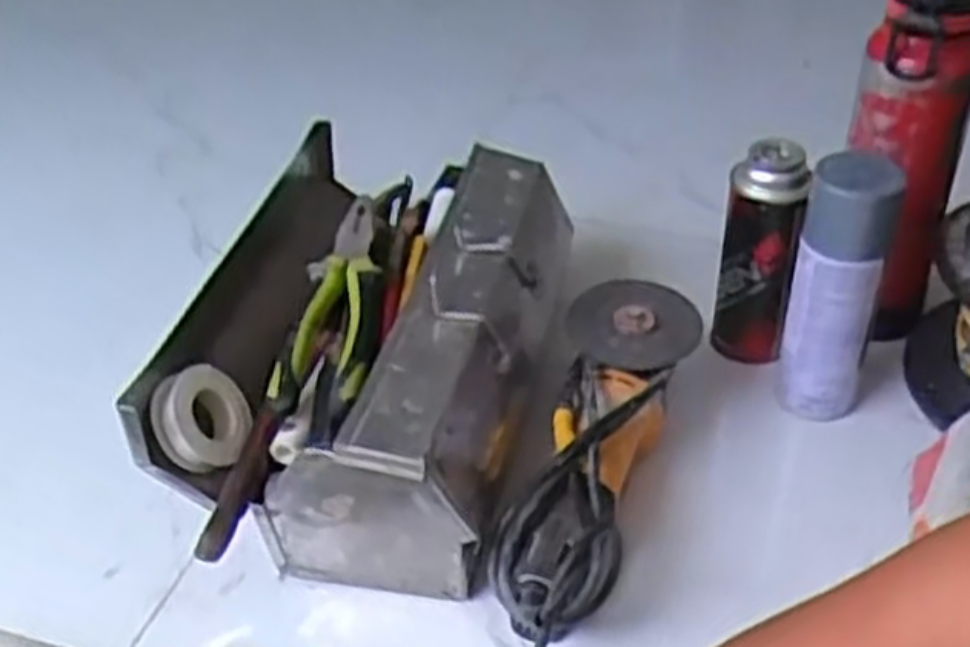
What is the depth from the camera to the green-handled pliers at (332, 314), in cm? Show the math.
Edges: (373, 200), (283, 464)
Actual span across the line of sight ≈ 19.9 cm
Span in pixels = √((373 - 283)² + (464 - 200)²) = 279 px
Focal length ≈ 1130 px
Depth = focal length · actual span / span in pixels = 1130 · 19.9 / 279 = 80.6 cm
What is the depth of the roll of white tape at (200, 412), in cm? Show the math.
Edges: (200, 363), (200, 474)
Actual span across the line of sight ≈ 7.4 cm
Span in pixels = 474 - 363 = 111 px
Depth = focal length · actual span / span in pixels = 1130 · 7.4 / 111 = 75.3 cm
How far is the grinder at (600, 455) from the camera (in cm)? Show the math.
Edges: (650, 281), (525, 640)
Actual span across the line of sight ≈ 26.9 cm
Span in pixels = √((650 - 525)² + (640 - 281)²) = 380 px
Depth = focal length · actual span / span in pixels = 1130 · 26.9 / 380 = 80.0 cm
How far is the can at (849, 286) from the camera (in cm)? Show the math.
Edges: (866, 152), (806, 419)
Actual span across the line of sight ≈ 20.7 cm
Span in pixels = √((866 - 806)² + (419 - 152)²) = 274 px
Depth = focal length · actual span / span in pixels = 1130 · 20.7 / 274 = 85.4 cm
